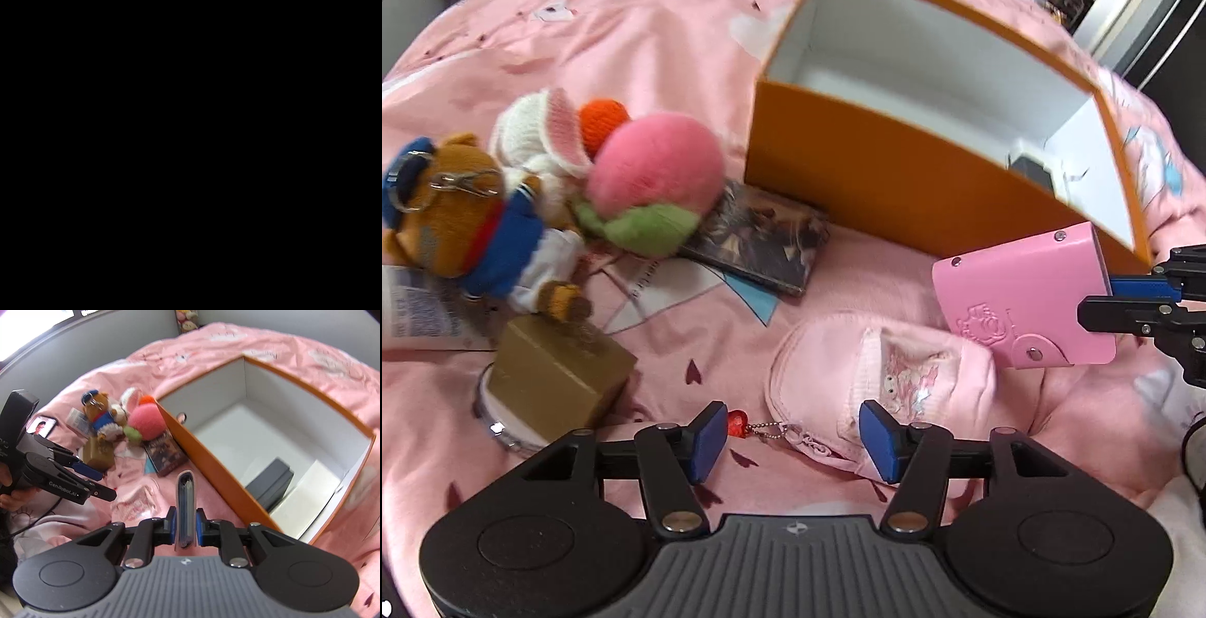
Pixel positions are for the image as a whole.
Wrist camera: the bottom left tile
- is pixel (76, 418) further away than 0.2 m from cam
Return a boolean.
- True
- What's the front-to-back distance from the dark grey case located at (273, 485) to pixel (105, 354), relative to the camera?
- Approximately 1.065 m
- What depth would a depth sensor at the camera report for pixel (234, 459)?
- Approximately 0.315 m
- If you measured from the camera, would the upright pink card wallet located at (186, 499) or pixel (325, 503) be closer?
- The upright pink card wallet located at (186, 499)
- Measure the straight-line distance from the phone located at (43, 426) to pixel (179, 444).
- Approximately 0.324 m
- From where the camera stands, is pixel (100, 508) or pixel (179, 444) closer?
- Pixel (100, 508)
